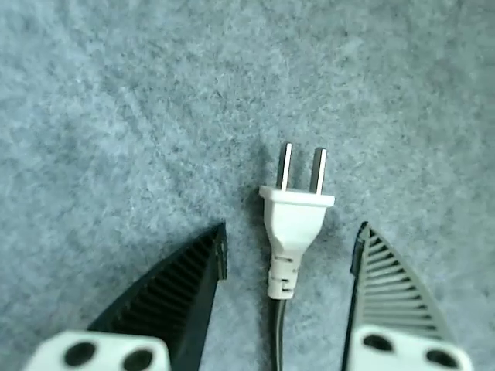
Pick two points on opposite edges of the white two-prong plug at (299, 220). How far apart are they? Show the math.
True size ≈ 2.0 cm
Edge pixels: (265, 223), (323, 218)
Apparent size = sqrt((323 - 265)^2 + (223 - 218)^2) = 58 px
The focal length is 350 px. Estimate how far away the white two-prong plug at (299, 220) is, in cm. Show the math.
Depth = focal length * true size / apparent size = 350 * 2.0 / 58 = 12.1 cm
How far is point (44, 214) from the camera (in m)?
0.108
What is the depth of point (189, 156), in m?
0.119
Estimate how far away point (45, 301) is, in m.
0.109
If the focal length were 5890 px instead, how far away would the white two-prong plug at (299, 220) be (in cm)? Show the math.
Depth = focal length * true size / apparent size = 5890 * 2.0 / 58 = 203.1 cm
